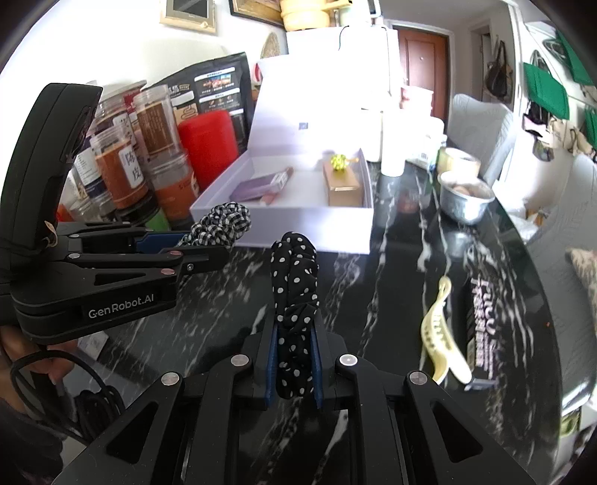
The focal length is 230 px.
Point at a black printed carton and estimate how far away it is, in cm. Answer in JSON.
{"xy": [481, 324], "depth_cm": 14.9}
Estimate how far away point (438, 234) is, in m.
0.268
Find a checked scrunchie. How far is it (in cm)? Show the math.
Pixel: (224, 221)
Opposite edges: (201, 217), (233, 246)
Size in the image = sqrt((233 - 201)^2 + (246 - 217)^2) = 43 px
Real size ≈ 3.3 cm
Distance = focal length * real size / size in the image = 230 * 3.3 / 43 = 17.7 cm
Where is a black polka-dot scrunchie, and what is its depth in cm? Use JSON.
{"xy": [294, 294], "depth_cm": 11.2}
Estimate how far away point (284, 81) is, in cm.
41.6
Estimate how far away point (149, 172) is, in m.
0.277
